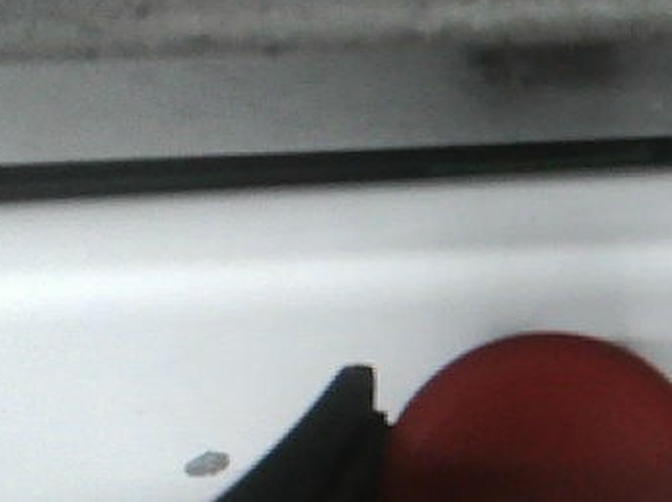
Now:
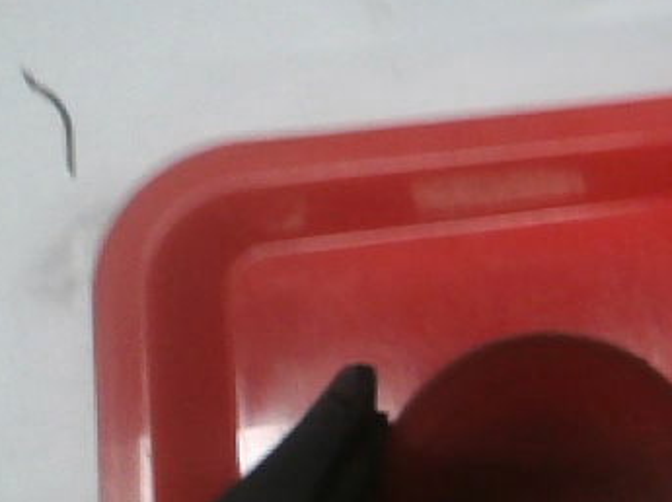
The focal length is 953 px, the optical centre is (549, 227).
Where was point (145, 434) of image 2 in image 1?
out of view
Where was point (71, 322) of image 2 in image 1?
out of view
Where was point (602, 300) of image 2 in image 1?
out of view
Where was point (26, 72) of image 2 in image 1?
out of view
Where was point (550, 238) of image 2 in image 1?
out of view
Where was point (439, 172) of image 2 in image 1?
out of view
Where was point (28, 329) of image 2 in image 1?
out of view
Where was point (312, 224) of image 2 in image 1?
out of view
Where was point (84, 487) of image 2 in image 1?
out of view
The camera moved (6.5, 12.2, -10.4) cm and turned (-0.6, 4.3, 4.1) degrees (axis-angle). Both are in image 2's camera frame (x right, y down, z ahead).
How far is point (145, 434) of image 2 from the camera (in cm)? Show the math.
In image 1: out of view, so can't triangulate
Estimated depth ≈ 22.2 cm
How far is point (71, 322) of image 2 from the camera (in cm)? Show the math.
In image 1: out of view, so can't triangulate
Estimated depth ≈ 25.7 cm
